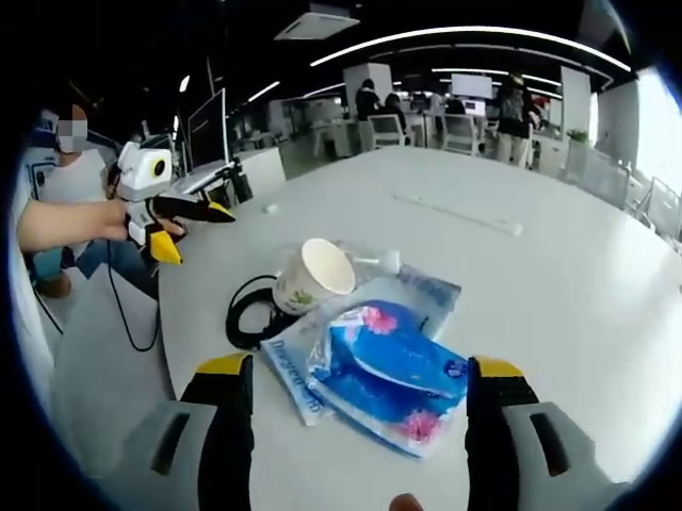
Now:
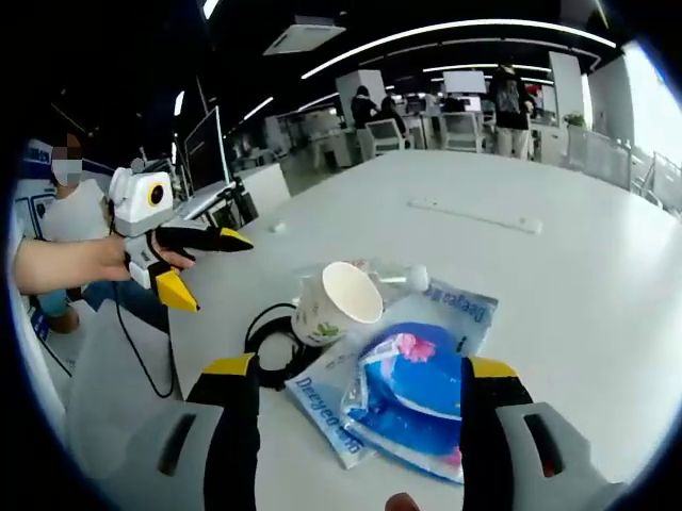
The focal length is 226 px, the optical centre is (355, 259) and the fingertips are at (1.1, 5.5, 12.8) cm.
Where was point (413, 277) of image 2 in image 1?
[386, 260]
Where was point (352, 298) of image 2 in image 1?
[327, 271]
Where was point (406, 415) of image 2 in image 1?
[364, 379]
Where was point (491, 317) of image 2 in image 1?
[454, 303]
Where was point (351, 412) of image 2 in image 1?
[315, 372]
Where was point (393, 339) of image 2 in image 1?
[359, 310]
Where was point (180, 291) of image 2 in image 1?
[169, 247]
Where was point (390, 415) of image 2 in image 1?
[349, 378]
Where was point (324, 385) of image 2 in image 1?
[295, 348]
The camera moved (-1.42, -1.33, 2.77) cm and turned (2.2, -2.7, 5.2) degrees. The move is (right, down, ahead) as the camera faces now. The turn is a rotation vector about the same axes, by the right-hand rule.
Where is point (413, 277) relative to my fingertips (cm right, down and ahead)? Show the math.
Same point in image 1: (386, 260)
Lens distortion: too large to triangulate
Depth: about 25.2 cm
Right of the camera: about 6.7 cm
Down from the camera: about 2.0 cm
Offset = (right, down, depth) - fingertips = (6.7, 2.0, 25.2) - (1.1, 5.5, 12.8) = (5.6, -3.5, 12.4) cm
Is that point where the fingertips would close? no
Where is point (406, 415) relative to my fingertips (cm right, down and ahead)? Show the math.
Same point in image 1: (364, 379)
Lens distortion: too large to triangulate
Depth: about 14.3 cm
Right of the camera: about 4.0 cm
Down from the camera: about 12.3 cm
Offset = (right, down, depth) - fingertips = (4.0, 12.3, 14.3) - (1.1, 5.5, 12.8) = (2.9, 6.8, 1.5) cm
Is that point where the fingertips would close? no
